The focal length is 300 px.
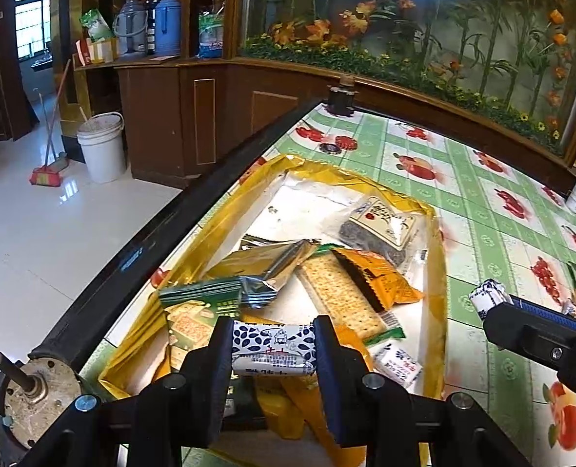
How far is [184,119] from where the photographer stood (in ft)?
4.533

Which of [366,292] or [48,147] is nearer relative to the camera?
[366,292]

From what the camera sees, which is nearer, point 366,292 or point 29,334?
point 366,292

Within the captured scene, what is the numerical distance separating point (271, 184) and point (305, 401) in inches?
8.92

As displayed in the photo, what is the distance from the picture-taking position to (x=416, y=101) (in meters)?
1.147

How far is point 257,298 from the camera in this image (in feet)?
0.595

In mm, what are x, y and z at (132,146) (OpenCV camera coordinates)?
(-905, -524, 1549)

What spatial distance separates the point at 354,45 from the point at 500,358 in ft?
4.436

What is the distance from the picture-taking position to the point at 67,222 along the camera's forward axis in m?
1.339

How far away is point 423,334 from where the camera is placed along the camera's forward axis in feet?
0.709

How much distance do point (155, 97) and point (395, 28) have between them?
120.0cm

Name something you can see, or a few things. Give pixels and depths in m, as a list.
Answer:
- yellow tray (438,268): 0.240 m
- green cracker pack (194,311): 0.170 m

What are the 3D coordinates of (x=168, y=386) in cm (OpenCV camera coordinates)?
(-3.3, 4.3, 7.2)

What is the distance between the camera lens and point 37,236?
1.225m

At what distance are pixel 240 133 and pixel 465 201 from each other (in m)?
1.300

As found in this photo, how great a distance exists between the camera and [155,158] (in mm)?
1552

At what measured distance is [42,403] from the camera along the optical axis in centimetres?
9.4

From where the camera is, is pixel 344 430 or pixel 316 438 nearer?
pixel 344 430
